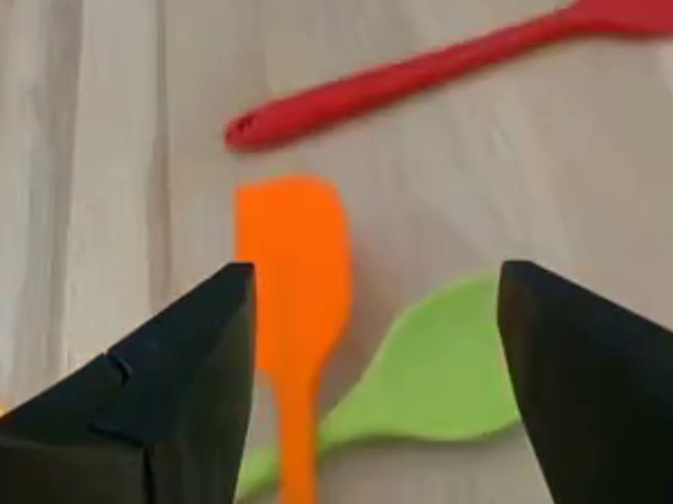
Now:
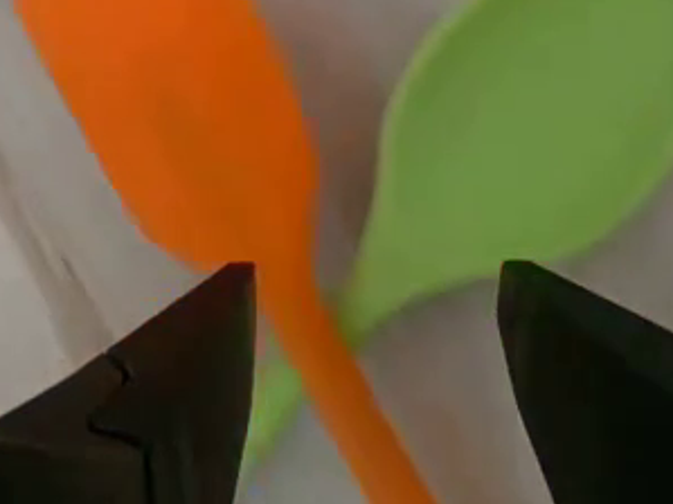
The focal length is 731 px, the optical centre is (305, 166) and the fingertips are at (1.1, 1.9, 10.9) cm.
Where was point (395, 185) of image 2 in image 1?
[381, 364]
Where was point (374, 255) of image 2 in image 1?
[355, 397]
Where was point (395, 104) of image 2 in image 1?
[397, 323]
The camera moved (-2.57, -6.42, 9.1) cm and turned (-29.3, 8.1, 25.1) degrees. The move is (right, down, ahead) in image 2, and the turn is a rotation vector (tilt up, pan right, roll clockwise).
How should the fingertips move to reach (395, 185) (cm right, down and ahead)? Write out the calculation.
Same point in image 1: (381, 364)
Lens distortion: small
With the camera's turn undone = (381, 364) rotated by (29.3, -8.1, -25.1) degrees = (272, -35)
Parallax in y = -35 − 185 = -220 px
Pixels from centre = -35 − 166 = -201 px
Depth = (focal length × move down − pixels from centre × move ahead) ÷ parallax = (731 × (-6.42) − (-201) × 9.1) ÷ (-220) = (-4693.02 − (-1829.1)) ÷ (-220) = -2863.92 ÷ (-220) = 13.0 cm
Right of the camera = (x − centre x) × depth ÷ focal length = (395 − 305) × 13.0 ÷ 731 = 1.6 cm
Down from the camera = (y − centre y) × depth ÷ focal length = (185 − 166) × 13.0 ÷ 731 = 0.3 cm
From the fingertips = (right, down, depth) − fingertips = (1.6, 0.3, 13.0) − (1.1, 1.9, 10.9) = (0.5, -1.6, 2.1) cm
Between the fingers? no
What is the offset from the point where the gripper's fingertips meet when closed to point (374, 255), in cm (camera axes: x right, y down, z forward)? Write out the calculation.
Same point in image 1: (355, 397)
Lens distortion: small
With the camera's turn undone = (355, 397) rotated by (29.3, -8.1, -25.1) degrees = (262, 5)
Parallax in y = 5 − 255 = -250 px
Pixels from centre = 5 − 166 = -161 px
Depth = (focal length × move down − pixels from centre × move ahead) ÷ parallax = (731 × (-6.42) − (-161) × 9.1) ÷ (-250) = (-4693.02 − (-1465.1)) ÷ (-250) = -3227.92 ÷ (-250) = 12.9 cm
Right of the camera = (x − centre x) × depth ÷ focal length = (374 − 305) × 12.9 ÷ 731 = 1.2 cm
Down from the camera = (y − centre y) × depth ÷ focal length = (255 − 166) × 12.9 ÷ 731 = 1.6 cm
From the fingertips = (right, down, depth) − fingertips = (1.2, 1.6, 12.9) − (1.1, 1.9, 10.9) = (0.1, -0.3, 2.0) cm
Between the fingers? no
